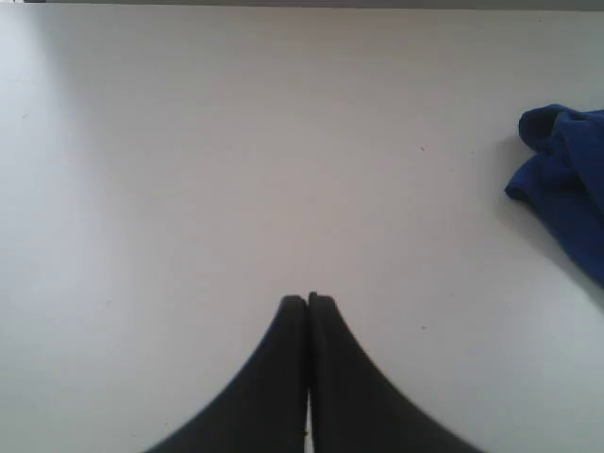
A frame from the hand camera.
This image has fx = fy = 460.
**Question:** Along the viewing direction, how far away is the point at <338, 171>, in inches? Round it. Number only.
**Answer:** 16

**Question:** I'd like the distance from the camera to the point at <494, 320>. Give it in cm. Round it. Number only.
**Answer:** 29

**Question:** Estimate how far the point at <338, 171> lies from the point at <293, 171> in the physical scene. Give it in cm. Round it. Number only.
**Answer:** 4

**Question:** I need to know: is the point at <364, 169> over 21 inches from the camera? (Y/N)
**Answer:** N.

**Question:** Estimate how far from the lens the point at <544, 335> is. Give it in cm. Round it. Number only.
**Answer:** 28

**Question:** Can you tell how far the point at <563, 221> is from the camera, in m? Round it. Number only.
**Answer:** 0.34

